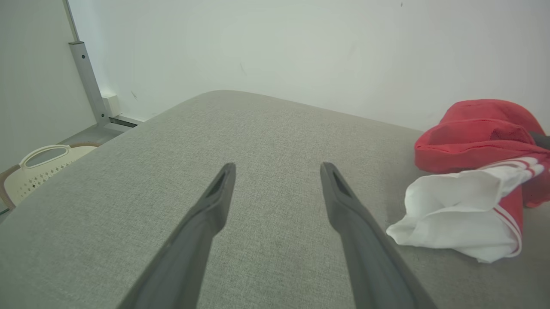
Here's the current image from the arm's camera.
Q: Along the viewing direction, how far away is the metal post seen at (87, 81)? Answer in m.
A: The metal post seen at (87, 81) sits about 0.708 m away.
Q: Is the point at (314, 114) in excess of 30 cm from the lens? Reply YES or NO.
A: YES
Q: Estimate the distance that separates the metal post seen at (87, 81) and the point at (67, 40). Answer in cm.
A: Estimated: 13.6 cm.
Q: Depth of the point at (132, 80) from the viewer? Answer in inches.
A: 30.9 in.
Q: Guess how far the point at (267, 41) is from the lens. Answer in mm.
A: It's roughly 602 mm from the lens.
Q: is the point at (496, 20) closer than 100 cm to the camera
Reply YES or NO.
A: YES
